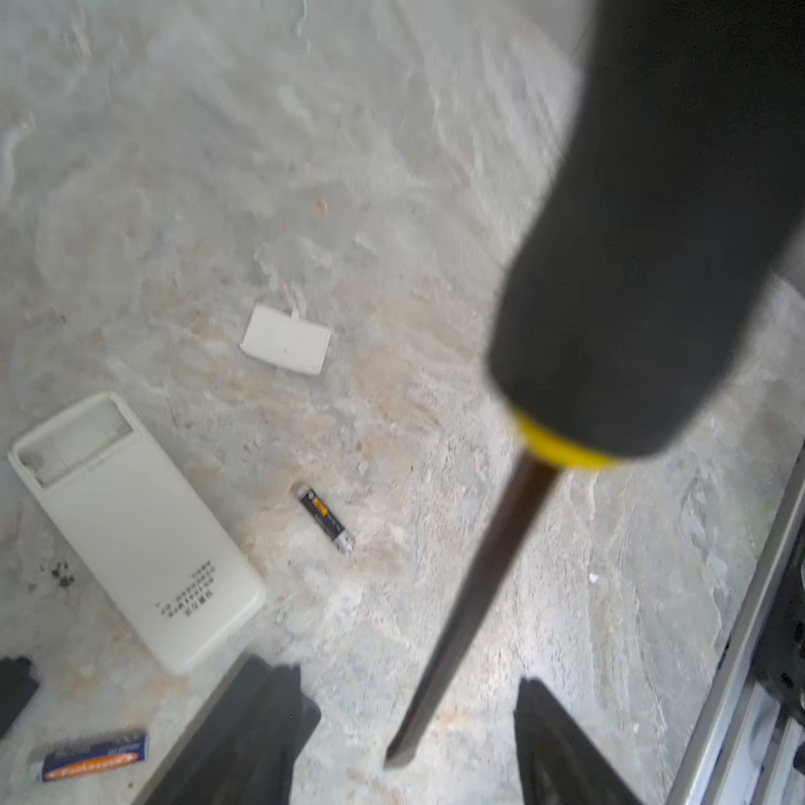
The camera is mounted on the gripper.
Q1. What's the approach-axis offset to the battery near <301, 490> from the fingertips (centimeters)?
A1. 15.7 cm.

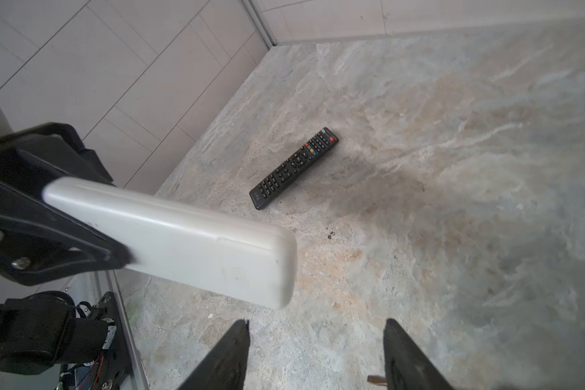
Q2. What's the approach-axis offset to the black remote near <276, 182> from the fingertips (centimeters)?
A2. 29.5 cm.

